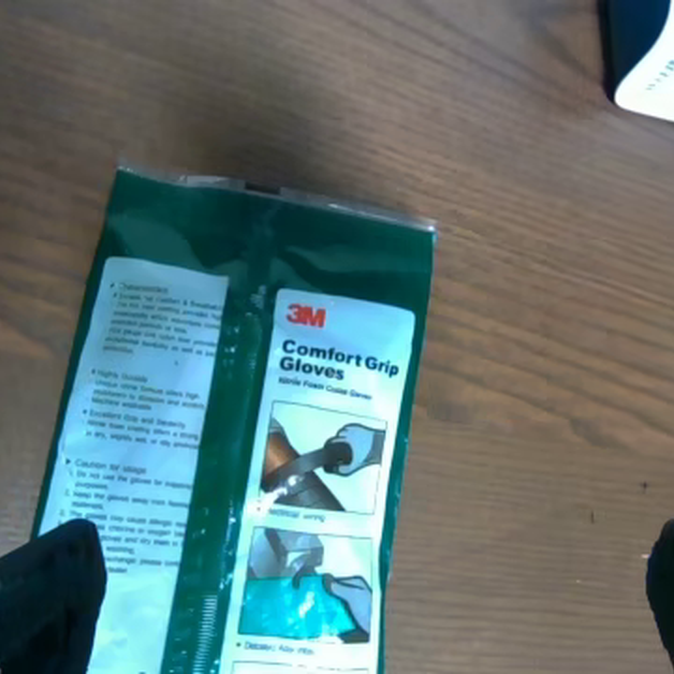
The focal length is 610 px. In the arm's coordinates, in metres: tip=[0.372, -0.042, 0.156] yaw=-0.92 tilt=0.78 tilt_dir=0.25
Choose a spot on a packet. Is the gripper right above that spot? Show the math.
Packet: pixel (231, 446)
Spot straight below the gripper: (226, 516)
Offset right in the picture ≈ 0.001 m
Offset up in the picture ≈ 0.026 m
Picture right, in the arm's axes = (cos(yaw), sin(yaw)) = (cos(-0.92), sin(-0.92)) = (0.606, -0.796)
Picture up, in the arm's axes = (-sin(yaw), cos(yaw)) = (0.796, 0.606)
Move = offset right · picture right + offset up · picture up = 0.001 · (0.606, -0.796) + 0.026 · (0.796, 0.606) = (0.021, 0.015) m
Target = tip + move = (0.372, -0.042) + (0.021, 0.015) = (0.393, -0.027) m
Length of the move = √(0.021² + 0.015²) = 0.026 m
Lined up (within 0.02 m)? 0.026 ≥ 0.02, so no
